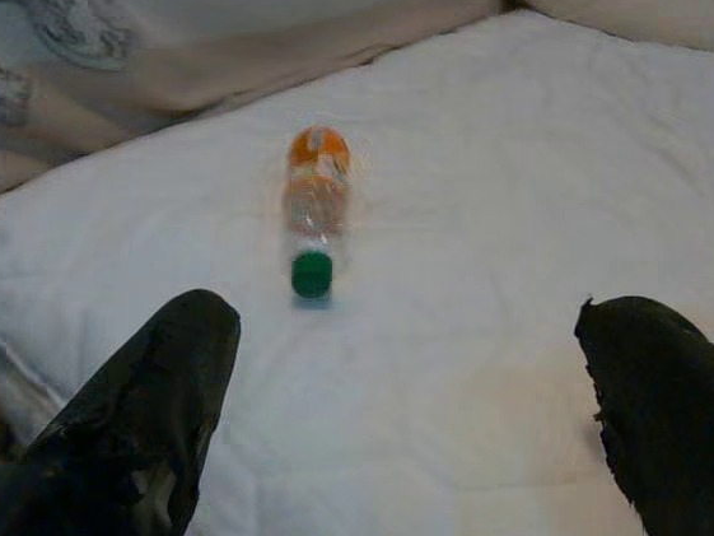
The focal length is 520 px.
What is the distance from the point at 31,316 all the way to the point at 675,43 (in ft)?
3.588

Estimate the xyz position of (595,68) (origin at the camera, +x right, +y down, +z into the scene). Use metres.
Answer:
(0.381, -0.319, 0.832)

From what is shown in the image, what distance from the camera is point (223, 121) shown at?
0.588 metres

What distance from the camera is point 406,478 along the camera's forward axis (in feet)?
0.928

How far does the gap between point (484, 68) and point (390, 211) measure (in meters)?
0.444

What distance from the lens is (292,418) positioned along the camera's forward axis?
31.8cm

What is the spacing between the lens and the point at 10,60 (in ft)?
1.482

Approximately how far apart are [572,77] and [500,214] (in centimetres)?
44.0

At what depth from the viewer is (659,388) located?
7.6cm

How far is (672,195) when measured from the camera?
0.544 meters

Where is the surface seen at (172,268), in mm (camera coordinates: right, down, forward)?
(-142, 1, 405)

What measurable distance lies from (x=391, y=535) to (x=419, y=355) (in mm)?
116

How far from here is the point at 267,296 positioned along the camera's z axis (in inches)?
15.12

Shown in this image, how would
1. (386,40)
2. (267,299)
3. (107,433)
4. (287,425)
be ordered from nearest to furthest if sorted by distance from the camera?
1. (107,433)
2. (287,425)
3. (267,299)
4. (386,40)

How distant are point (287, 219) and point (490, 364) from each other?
211 millimetres

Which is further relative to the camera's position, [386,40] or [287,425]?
[386,40]

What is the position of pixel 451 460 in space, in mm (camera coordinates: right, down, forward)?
(53, 108, 290)

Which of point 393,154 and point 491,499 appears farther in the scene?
point 393,154

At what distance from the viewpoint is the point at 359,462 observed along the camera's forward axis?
0.292 m

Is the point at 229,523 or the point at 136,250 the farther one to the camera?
the point at 136,250

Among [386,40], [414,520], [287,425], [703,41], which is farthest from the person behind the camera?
[703,41]

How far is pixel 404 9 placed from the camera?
0.846 metres

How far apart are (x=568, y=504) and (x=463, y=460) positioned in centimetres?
5.8
